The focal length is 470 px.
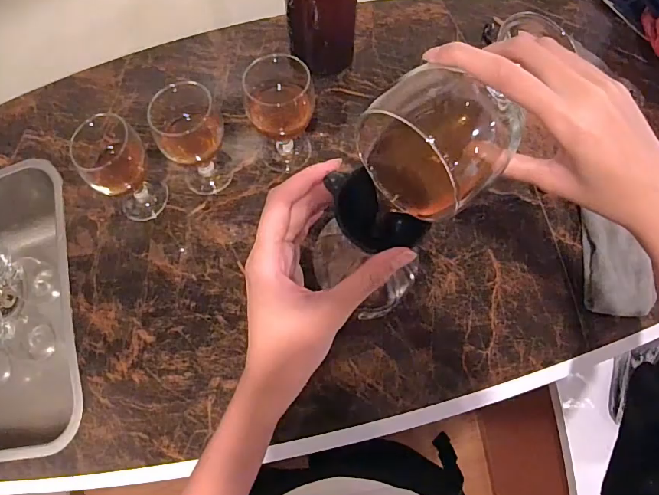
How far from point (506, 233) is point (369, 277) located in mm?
370

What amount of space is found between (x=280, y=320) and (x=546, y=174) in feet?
0.590

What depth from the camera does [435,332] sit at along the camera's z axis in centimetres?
53.9

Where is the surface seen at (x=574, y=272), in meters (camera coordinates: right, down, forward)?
(0.327, 0.029, 0.569)

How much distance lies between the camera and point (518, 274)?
0.565 metres

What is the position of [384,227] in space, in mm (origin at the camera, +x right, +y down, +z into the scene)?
(36, -14, 312)

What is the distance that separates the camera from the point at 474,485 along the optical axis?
1.292m

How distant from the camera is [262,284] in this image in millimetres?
276

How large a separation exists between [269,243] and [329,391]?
29.6 cm

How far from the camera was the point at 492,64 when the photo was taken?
21.1cm

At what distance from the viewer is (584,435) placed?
2.453 feet

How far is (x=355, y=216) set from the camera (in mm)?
304

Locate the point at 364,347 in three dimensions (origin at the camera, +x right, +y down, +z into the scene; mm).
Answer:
(41, 114, 532)

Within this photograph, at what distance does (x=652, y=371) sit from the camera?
35.3cm

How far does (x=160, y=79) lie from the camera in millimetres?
645

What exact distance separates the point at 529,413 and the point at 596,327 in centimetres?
47.5
